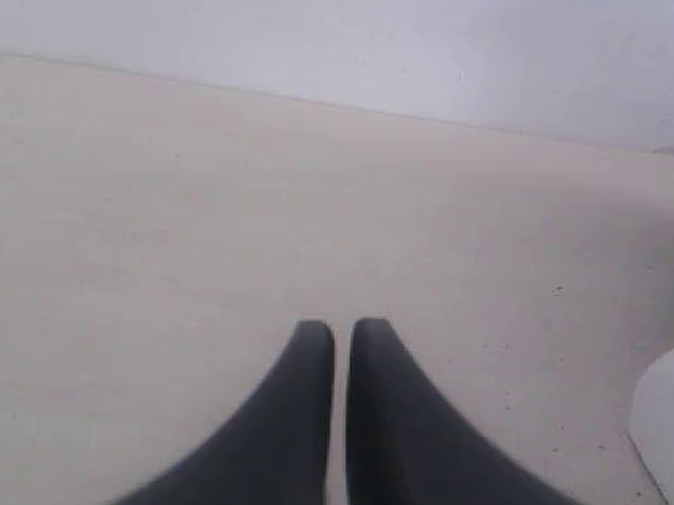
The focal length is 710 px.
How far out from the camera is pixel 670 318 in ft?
1.563

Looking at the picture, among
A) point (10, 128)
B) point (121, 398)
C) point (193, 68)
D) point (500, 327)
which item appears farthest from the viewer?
point (193, 68)

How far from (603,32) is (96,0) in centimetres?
44.7

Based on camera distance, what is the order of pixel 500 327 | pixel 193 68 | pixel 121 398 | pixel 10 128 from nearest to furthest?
pixel 121 398, pixel 500 327, pixel 10 128, pixel 193 68

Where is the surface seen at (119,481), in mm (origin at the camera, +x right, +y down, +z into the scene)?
(-94, 98, 321)

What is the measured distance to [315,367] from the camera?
0.098m

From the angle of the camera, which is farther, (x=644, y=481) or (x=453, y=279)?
(x=453, y=279)

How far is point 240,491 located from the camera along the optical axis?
6.7 centimetres

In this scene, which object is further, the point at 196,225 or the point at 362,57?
the point at 362,57

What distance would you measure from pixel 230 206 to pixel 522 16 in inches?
12.56

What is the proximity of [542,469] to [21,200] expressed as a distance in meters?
0.356

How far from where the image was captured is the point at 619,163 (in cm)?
67.2

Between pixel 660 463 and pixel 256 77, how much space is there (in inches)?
18.17

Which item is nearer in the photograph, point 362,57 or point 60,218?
point 60,218

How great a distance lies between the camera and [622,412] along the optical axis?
0.399m

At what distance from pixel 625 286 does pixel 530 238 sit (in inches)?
2.90

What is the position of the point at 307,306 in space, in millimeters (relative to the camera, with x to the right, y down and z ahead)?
(-18, 32, 431)

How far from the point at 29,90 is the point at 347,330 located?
0.573m

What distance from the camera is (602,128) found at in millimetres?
691

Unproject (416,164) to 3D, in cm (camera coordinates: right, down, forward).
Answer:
(6.7, -7.5, 60.2)

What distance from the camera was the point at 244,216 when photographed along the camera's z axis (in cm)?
49.8

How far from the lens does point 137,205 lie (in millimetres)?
489

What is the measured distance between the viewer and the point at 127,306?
40.7 centimetres
